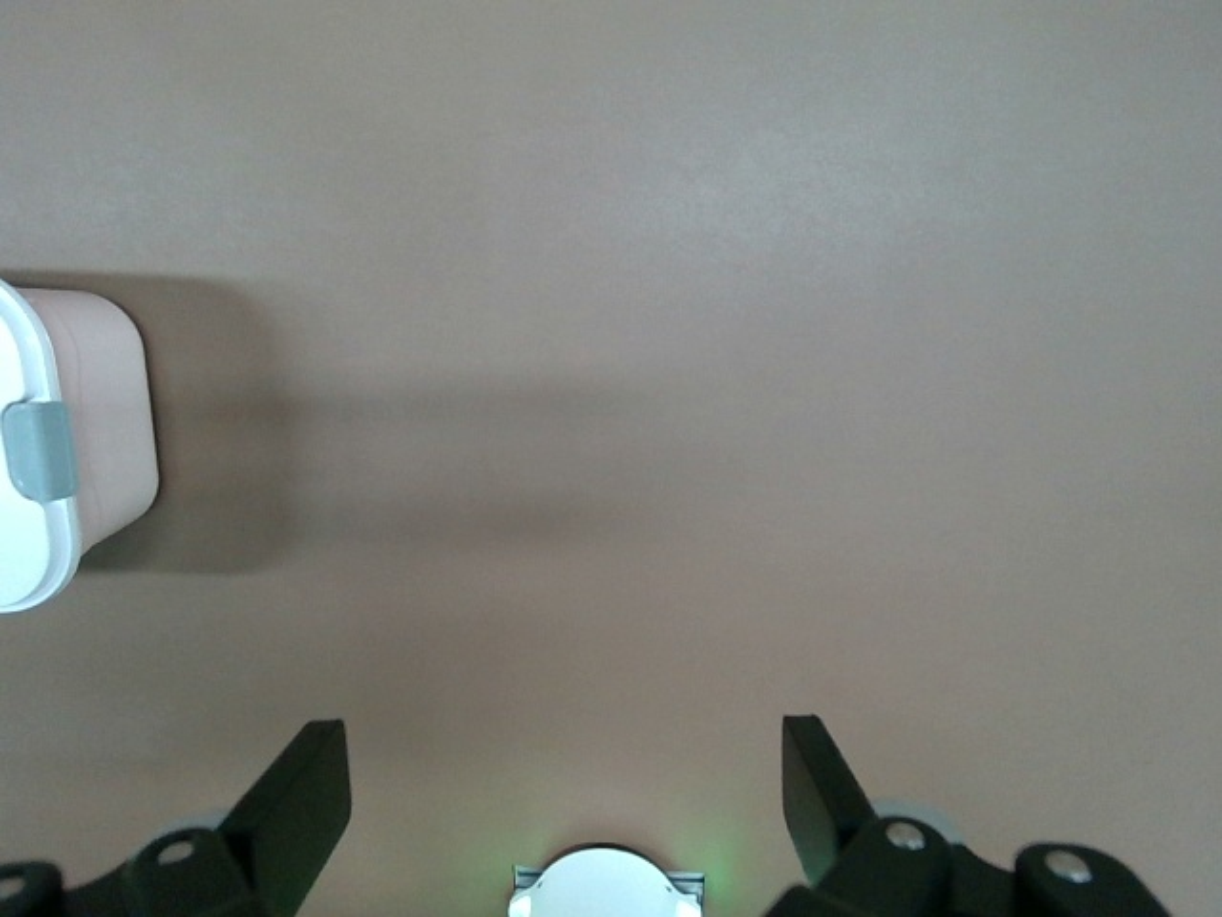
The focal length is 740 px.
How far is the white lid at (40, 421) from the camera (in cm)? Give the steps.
Physical size ≈ 18.8 cm
Edges: (40, 321), (40, 602)
Size in pixels = 602 - 321 = 281 px
Distance = focal length · physical size / size in pixels = 740 · 18.8 / 281 = 49.5 cm
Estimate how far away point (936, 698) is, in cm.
65.3
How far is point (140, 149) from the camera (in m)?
0.569
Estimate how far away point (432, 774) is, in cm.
69.9
